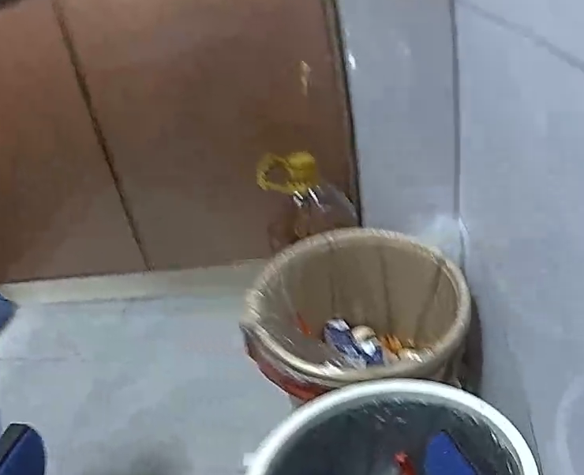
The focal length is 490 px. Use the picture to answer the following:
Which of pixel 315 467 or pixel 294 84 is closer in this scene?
pixel 315 467

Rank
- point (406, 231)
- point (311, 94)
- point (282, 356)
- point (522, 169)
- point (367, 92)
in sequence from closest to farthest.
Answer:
point (522, 169) → point (282, 356) → point (367, 92) → point (406, 231) → point (311, 94)

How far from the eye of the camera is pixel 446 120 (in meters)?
0.63

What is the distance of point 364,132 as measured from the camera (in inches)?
25.65

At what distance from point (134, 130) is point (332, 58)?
38.0 centimetres

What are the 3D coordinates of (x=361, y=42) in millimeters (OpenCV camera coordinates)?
(92, -249, 582)

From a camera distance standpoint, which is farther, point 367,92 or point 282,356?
point 367,92

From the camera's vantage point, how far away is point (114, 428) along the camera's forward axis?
0.80m

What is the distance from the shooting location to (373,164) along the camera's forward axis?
2.229ft

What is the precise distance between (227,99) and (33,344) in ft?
2.40

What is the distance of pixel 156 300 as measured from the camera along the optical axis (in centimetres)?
109.4

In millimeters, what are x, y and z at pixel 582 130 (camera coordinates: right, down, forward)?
(192, -74, 273)

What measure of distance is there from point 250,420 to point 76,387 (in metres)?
0.39

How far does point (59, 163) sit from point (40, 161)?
4.5 cm

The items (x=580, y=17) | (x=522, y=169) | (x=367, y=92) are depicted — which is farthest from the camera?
(x=367, y=92)

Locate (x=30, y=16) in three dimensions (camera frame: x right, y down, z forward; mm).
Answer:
(-456, -418, 726)

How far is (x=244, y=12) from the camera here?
2.395ft

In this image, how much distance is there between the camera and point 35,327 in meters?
1.07

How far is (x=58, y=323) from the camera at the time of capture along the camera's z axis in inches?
42.18

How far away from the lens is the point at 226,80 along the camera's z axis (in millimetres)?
797

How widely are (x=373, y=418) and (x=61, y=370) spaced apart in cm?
76.1

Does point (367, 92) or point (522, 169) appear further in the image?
point (367, 92)

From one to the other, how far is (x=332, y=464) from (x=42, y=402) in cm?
70.3
